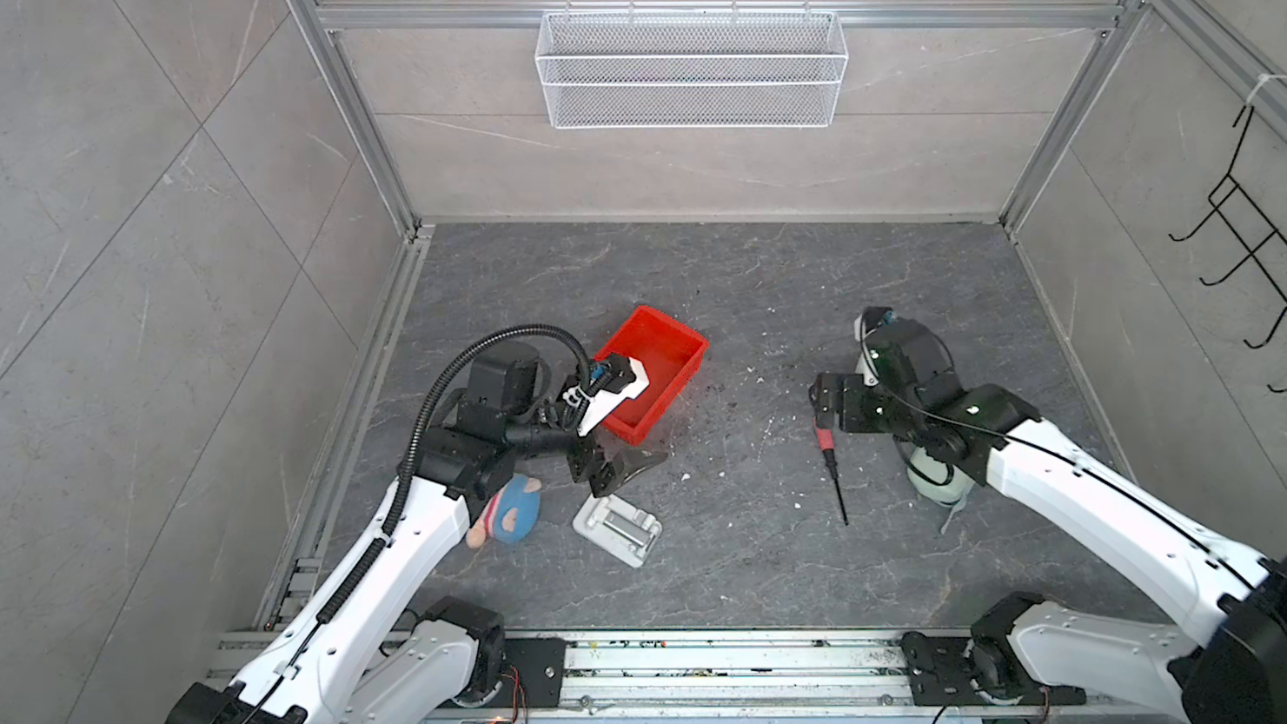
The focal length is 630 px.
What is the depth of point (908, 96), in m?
1.071
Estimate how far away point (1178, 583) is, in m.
0.435
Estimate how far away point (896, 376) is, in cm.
64.3
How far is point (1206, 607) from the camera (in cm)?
42.0
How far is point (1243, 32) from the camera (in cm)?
77.7
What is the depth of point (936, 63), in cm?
102.0
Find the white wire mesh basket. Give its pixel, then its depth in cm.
(643, 81), 102.5 cm
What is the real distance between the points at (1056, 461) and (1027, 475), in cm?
2.5
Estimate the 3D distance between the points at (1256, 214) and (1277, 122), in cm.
11.0
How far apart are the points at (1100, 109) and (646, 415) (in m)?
0.892
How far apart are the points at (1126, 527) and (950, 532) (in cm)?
42.0
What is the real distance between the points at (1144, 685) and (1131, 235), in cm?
69.1
